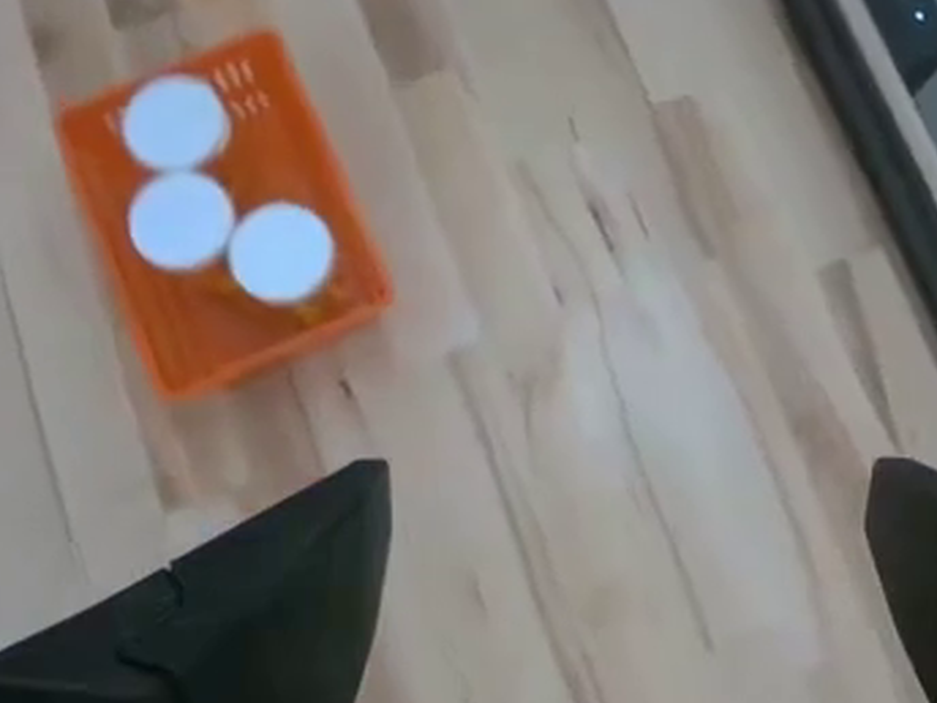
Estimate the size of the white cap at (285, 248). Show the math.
True size ≈ 4.4 cm
Edge pixels: (245, 289), (317, 218)
Size in pixels = √((317 − 245)² + (289 − 218)²) = 101 px
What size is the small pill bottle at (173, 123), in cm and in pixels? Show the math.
True size ≈ 4.9 cm
Edge pixels: (121, 123), (230, 123)
Size in pixels = 230 − 121 = 109 px
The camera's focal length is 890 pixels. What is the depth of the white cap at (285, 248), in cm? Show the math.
Distance from the camera = focal length × true size / size in pixels = 890 × 4.4 / 101 = 38.8 cm
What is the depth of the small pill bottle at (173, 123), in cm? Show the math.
Distance from the camera = focal length × true size / size in pixels = 890 × 4.9 / 109 = 40.0 cm
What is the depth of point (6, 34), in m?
0.476
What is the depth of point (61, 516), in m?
0.426
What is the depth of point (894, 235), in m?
0.475
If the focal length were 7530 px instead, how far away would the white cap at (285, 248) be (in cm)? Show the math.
Distance from the camera = focal length × true size / size in pixels = 7530 × 4.4 / 101 = 328.0 cm
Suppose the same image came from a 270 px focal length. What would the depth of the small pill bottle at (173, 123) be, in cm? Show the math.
Distance from the camera = focal length × true size / size in pixels = 270 × 4.9 / 109 = 12.1 cm
